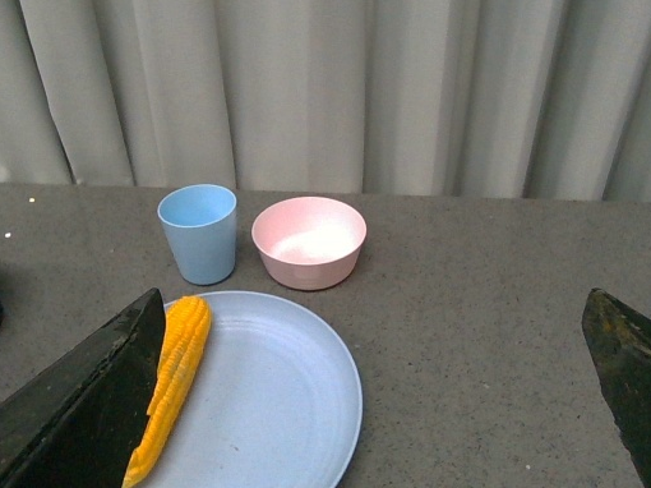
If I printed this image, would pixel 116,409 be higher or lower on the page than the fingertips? Lower.
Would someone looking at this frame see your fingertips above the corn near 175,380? Yes.
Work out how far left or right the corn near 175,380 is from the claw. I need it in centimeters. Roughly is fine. Left: 12cm.
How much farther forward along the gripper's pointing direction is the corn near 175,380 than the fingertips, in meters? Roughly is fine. 0.18m.
